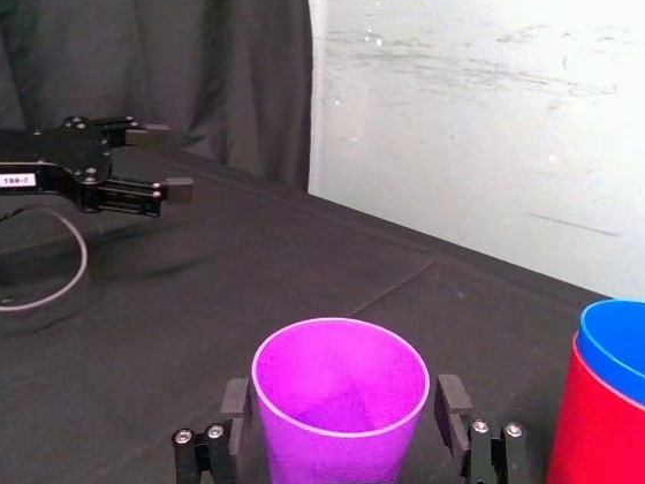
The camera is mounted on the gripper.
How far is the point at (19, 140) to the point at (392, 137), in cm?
62.5 centimetres.
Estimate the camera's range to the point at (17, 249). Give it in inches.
16.1 inches.
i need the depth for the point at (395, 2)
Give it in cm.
74.4 centimetres.
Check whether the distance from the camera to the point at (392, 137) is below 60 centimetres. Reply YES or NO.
NO.
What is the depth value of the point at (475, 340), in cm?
32.0 centimetres.
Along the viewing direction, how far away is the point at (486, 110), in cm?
69.7 centimetres.
